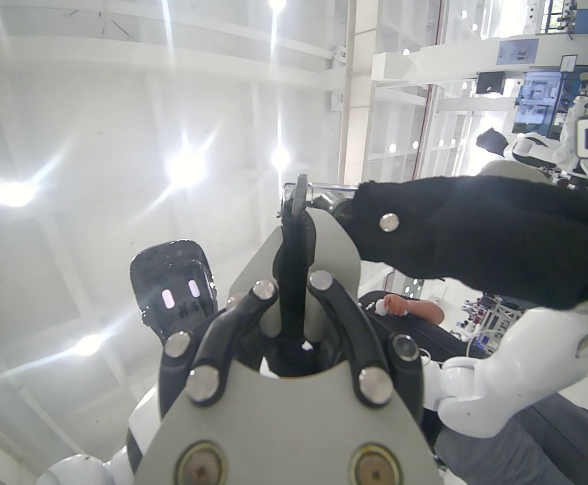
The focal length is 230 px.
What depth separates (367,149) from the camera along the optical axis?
5.053 metres

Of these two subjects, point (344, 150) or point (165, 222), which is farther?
point (344, 150)

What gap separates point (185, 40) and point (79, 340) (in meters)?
5.249

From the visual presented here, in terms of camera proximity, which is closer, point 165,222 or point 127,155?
point 127,155

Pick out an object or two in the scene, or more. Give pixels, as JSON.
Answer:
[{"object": "barrel", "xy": [327, 188]}, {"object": "black sleeve", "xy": [466, 241]}]

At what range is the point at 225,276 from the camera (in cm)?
491.1

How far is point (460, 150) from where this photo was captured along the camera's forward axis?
5.365 m

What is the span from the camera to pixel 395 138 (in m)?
5.578

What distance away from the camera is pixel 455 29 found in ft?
13.702

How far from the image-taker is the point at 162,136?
3566 mm

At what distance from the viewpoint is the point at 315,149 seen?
5.159 m

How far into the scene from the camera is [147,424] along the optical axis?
31.6 centimetres

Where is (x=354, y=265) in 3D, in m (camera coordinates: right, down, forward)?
(0.026, 0.010, 0.099)

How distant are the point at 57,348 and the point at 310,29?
7.379m

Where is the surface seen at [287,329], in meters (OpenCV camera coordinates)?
(-0.003, 0.043, 0.116)

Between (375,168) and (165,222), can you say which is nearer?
(165,222)

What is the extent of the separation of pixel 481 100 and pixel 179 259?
6545 millimetres

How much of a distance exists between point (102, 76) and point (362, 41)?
187.94 inches
